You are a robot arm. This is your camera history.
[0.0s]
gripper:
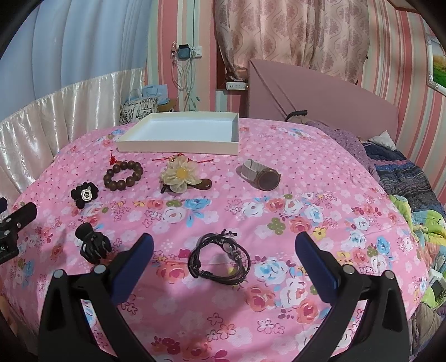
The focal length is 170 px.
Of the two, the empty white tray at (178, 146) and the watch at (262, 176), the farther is the empty white tray.
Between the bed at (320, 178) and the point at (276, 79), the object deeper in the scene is the point at (276, 79).
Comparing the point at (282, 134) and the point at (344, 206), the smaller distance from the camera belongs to the point at (344, 206).
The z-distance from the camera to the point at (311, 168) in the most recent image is 36 cm.
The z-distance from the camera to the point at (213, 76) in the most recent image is 111 cm.
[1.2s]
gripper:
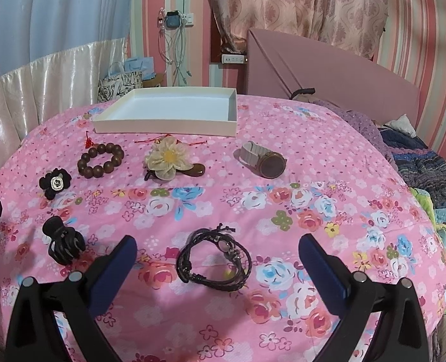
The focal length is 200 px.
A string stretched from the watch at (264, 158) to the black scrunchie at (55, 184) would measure 33 cm.
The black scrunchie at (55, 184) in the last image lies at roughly 23 cm from the camera.
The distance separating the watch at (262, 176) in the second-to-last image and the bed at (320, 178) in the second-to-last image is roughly 15 cm.
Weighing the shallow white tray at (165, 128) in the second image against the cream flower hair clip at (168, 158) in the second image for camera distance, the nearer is the cream flower hair clip.
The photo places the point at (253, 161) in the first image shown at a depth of 34 cm.
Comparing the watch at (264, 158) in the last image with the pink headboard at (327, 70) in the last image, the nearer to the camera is the watch.
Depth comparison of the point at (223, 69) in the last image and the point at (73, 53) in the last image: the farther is the point at (223, 69) in the last image.
